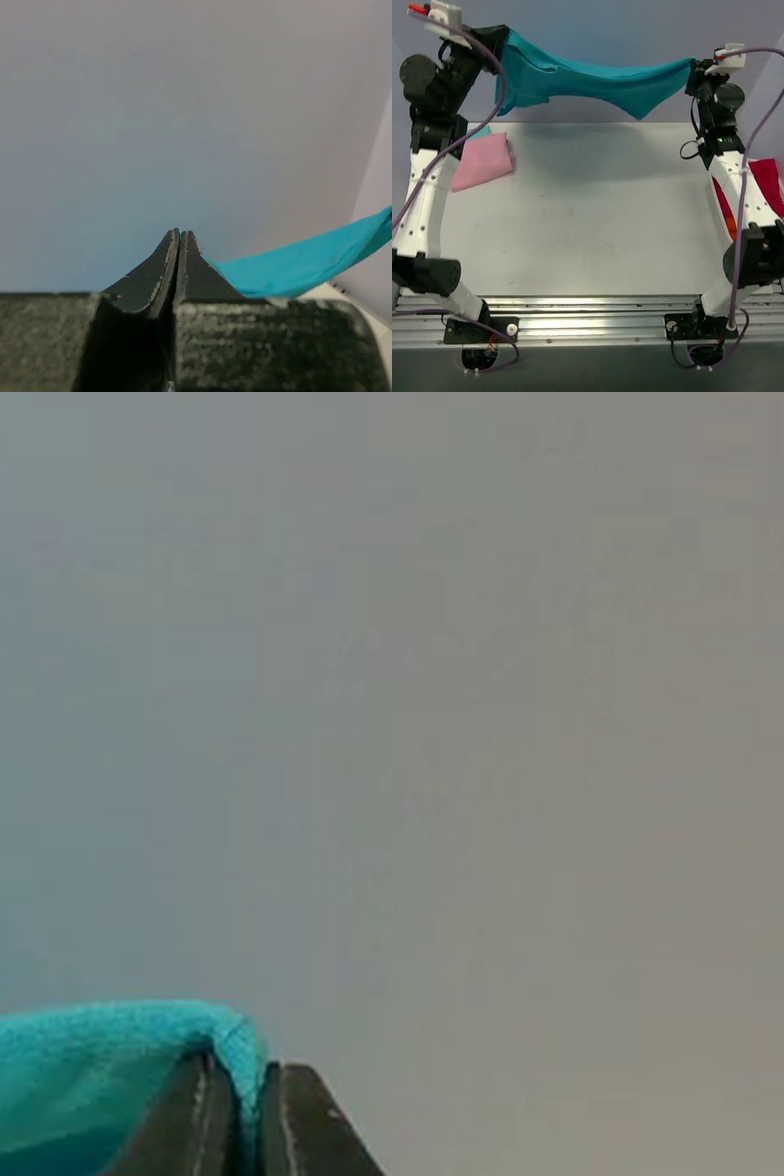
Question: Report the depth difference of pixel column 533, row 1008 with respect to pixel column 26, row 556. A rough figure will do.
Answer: Pixel column 533, row 1008 is 10 cm farther back.

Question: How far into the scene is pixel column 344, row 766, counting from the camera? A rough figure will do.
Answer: Pixel column 344, row 766 sits about 37 cm away.

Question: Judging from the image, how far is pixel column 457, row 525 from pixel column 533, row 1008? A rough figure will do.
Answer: Close to 16 cm.

